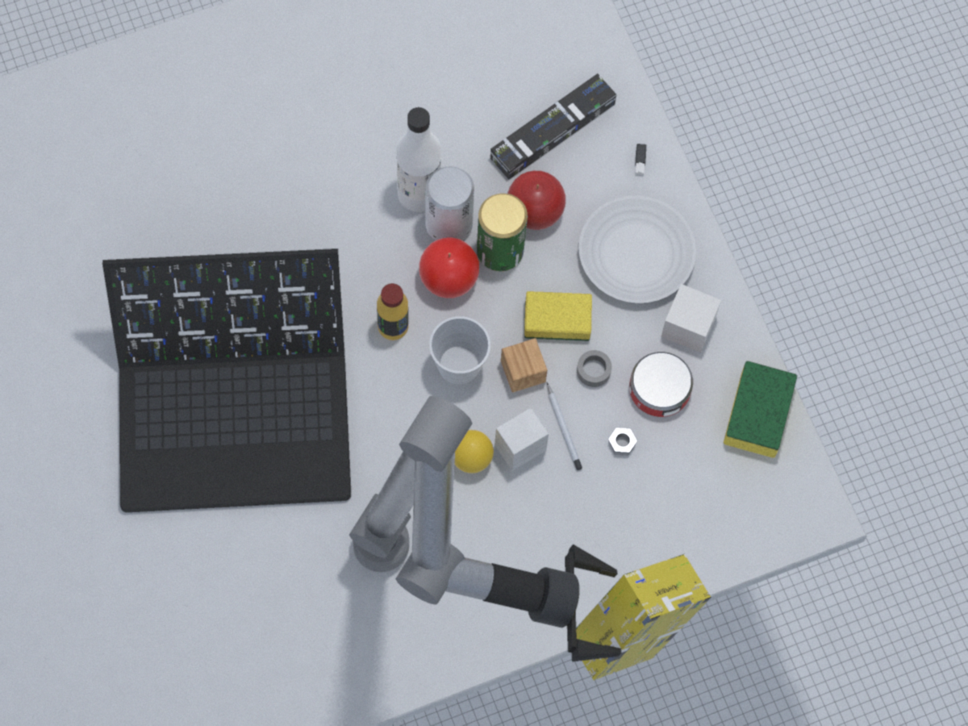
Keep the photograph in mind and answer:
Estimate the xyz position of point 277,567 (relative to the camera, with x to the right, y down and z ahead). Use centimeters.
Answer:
(-27.3, 27.0, 301.5)

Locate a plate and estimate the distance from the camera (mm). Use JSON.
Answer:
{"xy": [637, 248], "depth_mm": 3189}

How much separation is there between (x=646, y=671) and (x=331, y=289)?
1030 millimetres

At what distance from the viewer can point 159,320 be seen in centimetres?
304.3

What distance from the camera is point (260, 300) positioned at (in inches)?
119.33

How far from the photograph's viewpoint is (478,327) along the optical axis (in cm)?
306.9

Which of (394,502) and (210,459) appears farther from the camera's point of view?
(210,459)

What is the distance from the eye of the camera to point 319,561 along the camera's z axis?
9.907 ft

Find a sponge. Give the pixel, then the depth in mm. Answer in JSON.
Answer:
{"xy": [558, 315], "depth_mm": 3121}

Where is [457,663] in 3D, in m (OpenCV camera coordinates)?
(-0.034, 0.391, 2.974)

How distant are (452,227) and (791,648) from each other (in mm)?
1047

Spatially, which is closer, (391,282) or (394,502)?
(394,502)

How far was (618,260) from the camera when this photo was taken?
3182 millimetres

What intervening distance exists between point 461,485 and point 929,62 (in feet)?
5.042

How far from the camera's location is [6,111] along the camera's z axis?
10.650 feet

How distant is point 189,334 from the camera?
3.064 meters

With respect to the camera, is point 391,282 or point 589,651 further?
point 391,282

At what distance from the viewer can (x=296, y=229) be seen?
319.1 centimetres

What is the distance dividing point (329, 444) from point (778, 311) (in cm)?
116.0
